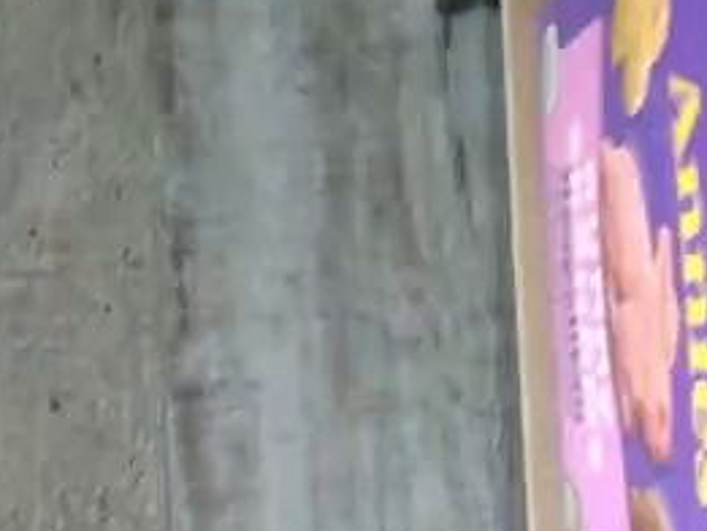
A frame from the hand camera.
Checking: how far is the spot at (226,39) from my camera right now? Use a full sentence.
The z-distance from the camera to the spot at (226,39) is 469 mm.
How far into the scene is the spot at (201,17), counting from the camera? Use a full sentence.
Along the camera's viewing axis, the spot at (201,17) is 468 mm out.
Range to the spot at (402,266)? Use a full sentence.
In camera coordinates, the spot at (402,266) has a depth of 470 mm.
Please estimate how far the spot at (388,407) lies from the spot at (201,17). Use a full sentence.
The real-world distance between the spot at (388,407) and the spot at (201,17) is approximately 124 mm.
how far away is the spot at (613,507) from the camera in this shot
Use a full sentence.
By my estimate, the spot at (613,507) is 329 mm from the camera.
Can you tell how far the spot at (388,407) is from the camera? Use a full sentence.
The spot at (388,407) has a depth from the camera of 467 mm.
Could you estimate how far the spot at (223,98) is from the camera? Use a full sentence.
The distance between the lens and the spot at (223,98) is 467 mm.
